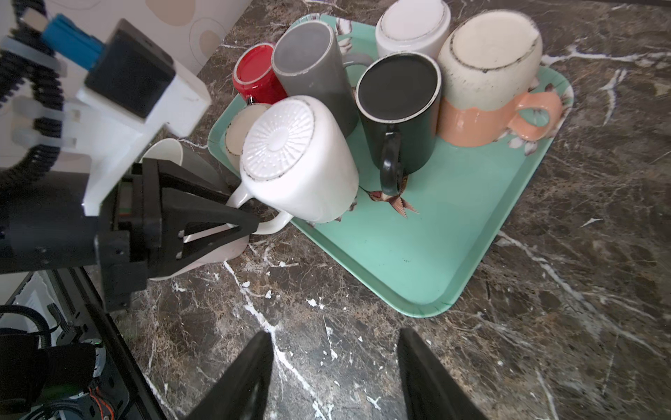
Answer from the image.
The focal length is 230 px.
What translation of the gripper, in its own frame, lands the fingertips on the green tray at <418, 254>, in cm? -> right by 9.4 centimeters, down by 7.3 centimeters and forward by 14.8 centimeters
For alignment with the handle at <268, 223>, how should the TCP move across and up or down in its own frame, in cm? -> left by 7.0 centimeters and down by 4.1 centimeters
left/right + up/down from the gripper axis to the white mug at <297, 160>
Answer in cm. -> left by 2.6 centimeters and up by 3.9 centimeters
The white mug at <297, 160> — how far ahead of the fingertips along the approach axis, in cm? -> 10.8 centimeters
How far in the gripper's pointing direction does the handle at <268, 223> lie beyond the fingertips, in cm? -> 16.0 centimeters
